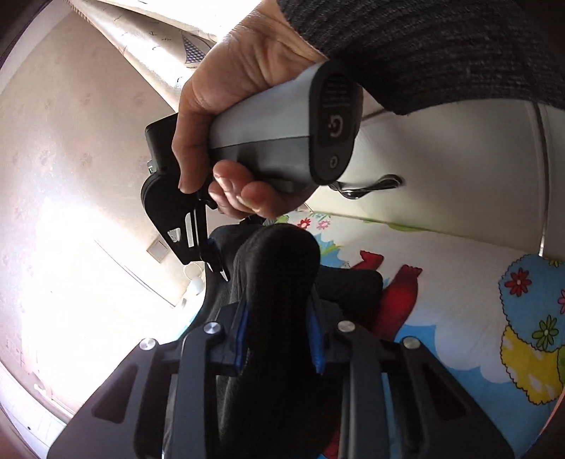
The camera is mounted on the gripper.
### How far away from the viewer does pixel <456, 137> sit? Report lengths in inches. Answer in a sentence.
As far as I can tell, pixel <456, 137> is 3.8 inches from the camera.

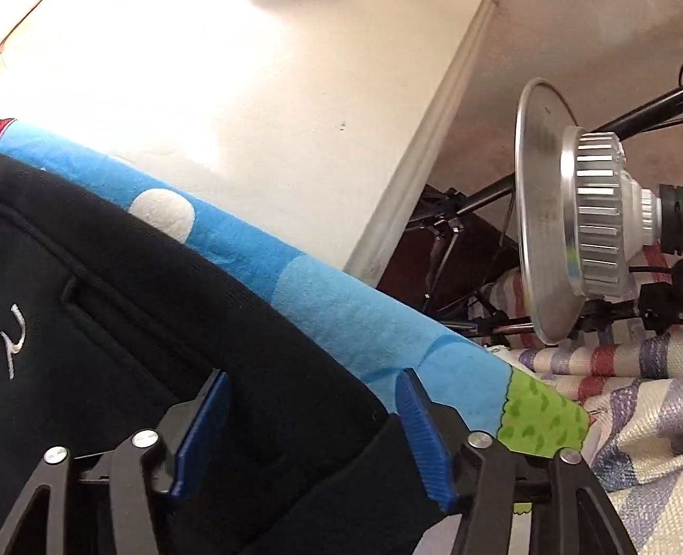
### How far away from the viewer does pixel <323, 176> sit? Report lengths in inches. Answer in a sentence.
As far as I can tell, pixel <323, 176> is 6.3 inches from the camera.

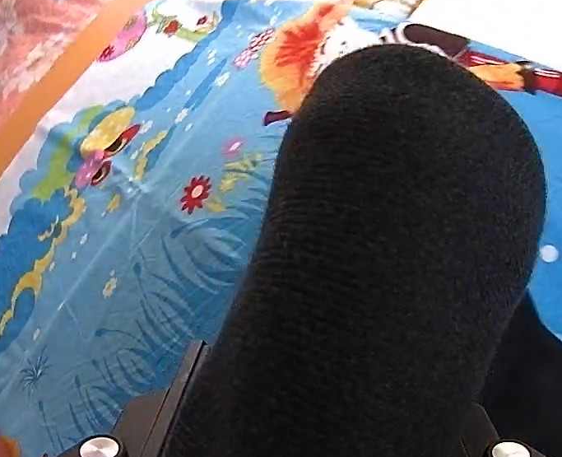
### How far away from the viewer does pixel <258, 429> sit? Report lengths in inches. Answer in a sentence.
As far as I can tell, pixel <258, 429> is 2.7 inches from the camera.

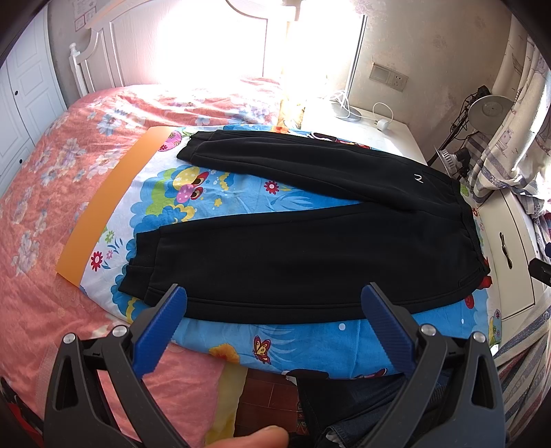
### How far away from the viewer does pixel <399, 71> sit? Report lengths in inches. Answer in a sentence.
As far as I can tell, pixel <399, 71> is 23.0 inches from the camera.

